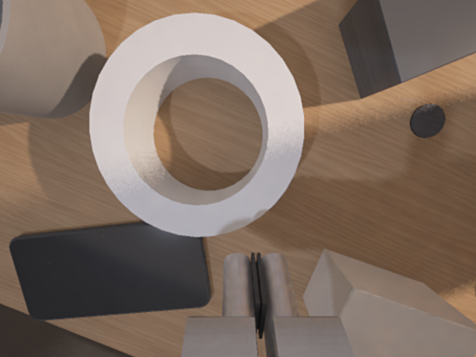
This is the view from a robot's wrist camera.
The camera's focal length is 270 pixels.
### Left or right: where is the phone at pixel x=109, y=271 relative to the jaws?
From what I can see, left.

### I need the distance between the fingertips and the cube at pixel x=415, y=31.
It measures 13.3cm.

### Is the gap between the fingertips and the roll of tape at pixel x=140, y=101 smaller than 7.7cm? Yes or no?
no

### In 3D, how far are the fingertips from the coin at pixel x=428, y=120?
Close to 15.4cm.

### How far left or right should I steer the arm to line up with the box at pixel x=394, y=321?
Roughly 7.8cm to the right.

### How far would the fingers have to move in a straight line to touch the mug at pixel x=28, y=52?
I estimate 14.1cm.

